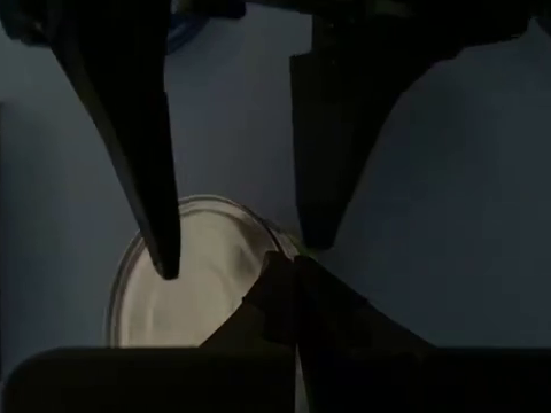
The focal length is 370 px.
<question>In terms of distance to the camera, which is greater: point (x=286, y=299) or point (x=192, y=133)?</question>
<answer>Point (x=192, y=133)</answer>
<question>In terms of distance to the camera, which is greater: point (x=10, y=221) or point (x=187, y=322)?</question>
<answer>Point (x=10, y=221)</answer>
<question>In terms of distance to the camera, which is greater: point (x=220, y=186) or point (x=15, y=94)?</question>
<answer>Point (x=15, y=94)</answer>
